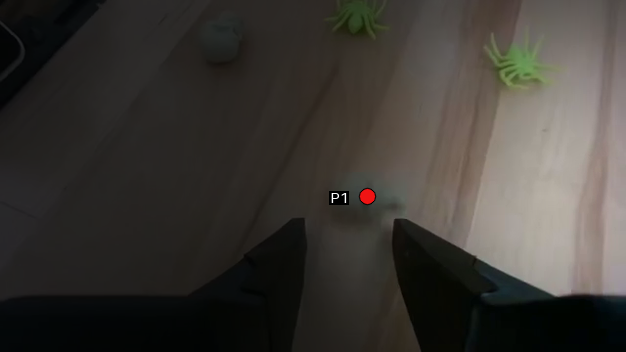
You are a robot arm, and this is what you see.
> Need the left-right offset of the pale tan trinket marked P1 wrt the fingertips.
10mm to the right
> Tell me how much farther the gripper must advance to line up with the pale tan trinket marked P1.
17mm
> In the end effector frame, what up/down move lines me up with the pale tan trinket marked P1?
6mm up
